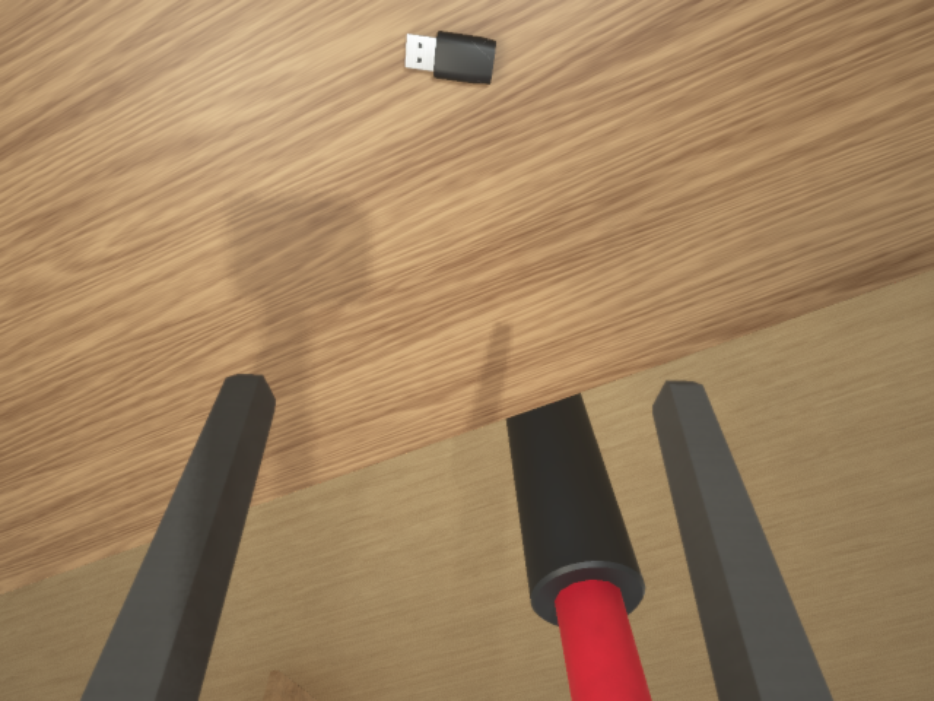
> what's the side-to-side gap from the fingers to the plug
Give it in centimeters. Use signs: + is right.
-0.7
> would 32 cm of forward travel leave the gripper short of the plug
no
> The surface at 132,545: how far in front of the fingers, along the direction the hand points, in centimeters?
6.1
